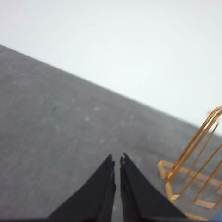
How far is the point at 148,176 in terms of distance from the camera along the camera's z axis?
1.315ft

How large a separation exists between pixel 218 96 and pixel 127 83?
33.7 cm

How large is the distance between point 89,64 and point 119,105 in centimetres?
18.0

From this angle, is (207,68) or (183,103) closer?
(207,68)

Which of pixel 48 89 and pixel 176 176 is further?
pixel 48 89

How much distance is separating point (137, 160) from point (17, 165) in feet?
0.76

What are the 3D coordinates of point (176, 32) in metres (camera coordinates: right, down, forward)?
(0.209, -0.251, 0.672)

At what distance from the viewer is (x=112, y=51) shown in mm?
696

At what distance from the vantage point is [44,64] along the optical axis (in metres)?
0.71

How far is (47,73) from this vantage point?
65.2 centimetres

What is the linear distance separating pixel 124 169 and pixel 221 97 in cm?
77.1

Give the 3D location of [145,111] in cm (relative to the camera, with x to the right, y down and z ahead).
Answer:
(11.9, 0.1, 71.8)

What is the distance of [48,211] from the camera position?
0.26 m

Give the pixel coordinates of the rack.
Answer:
(209, 162)

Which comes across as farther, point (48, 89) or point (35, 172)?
point (48, 89)

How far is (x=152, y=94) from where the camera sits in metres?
0.76

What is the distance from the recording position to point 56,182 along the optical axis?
11.87 inches

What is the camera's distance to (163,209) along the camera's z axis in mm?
72
